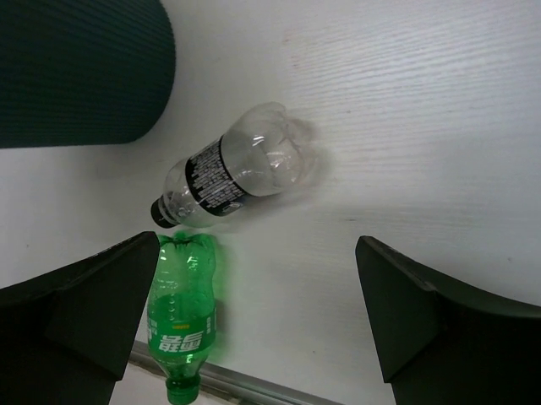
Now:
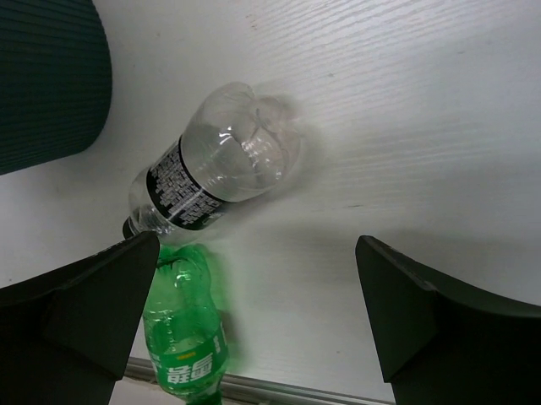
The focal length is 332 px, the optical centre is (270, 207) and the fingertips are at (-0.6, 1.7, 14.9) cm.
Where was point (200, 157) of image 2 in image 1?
[235, 153]
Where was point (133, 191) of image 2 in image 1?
[171, 174]
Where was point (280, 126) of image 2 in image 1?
[302, 142]
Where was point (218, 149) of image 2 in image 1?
[251, 150]
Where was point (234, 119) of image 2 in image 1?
[268, 127]
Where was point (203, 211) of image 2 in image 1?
[227, 198]
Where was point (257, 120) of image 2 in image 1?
[285, 132]
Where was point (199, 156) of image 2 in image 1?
[235, 152]
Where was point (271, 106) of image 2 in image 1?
[298, 126]
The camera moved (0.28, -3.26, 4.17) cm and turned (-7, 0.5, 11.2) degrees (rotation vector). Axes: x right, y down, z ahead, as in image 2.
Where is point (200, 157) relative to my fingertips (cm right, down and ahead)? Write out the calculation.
Same point in image 1: (235, 153)
Lens distortion: small
Corrected for the turn = (235, 153) rotated by (7, -0.5, -11.2) degrees = (217, 119)
Disparity in y = 119 - 157 = -38 px
Pixels from centre = 119 - 207 = -88 px
Depth = (focal length * move down - pixels from centre * move ahead) / disparity = (332 * (-3.26) - (-88) * 4.17) / (-38) = (-1082.32 - (-366.96)) / (-38) = -715.36 / (-38) = 18.8 cm
Right of the camera = (x - centre x) * depth / focal length = (200 - 270) * 18.8 / 332 = -4.0 cm
Down from the camera = (y - centre y) * depth / focal length = (157 - 207) * 18.8 / 332 = -2.8 cm
Offset = (right, down, depth) - fingertips = (-4.0, -2.8, 18.8) - (-0.6, 1.7, 14.9) = (-3.4, -4.5, 3.9) cm
Between the fingers? no
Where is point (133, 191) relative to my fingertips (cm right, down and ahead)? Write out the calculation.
Same point in image 1: (171, 174)
Lens distortion: small
Corrected for the turn = (171, 174) rotated by (7, -0.5, -11.2) degrees = (158, 153)
Disparity in y = 153 - 191 = -38 px
Pixels from centre = 153 - 207 = -54 px
Depth = (focal length * move down - pixels from centre * move ahead) / disparity = (332 * (-3.26) - (-54) * 4.17) / (-38) = (-1082.32 - (-225.18)) / (-38) = -857.14 / (-38) = 22.6 cm
Right of the camera = (x - centre x) * depth / focal length = (133 - 270) * 22.6 / 332 = -9.3 cm
Down from the camera = (y - centre y) * depth / focal length = (191 - 207) * 22.6 / 332 = -1.1 cm
Offset = (right, down, depth) - fingertips = (-9.3, -1.1, 22.6) - (-0.6, 1.7, 14.9) = (-8.7, -2.8, 7.7) cm
Between the fingers? no
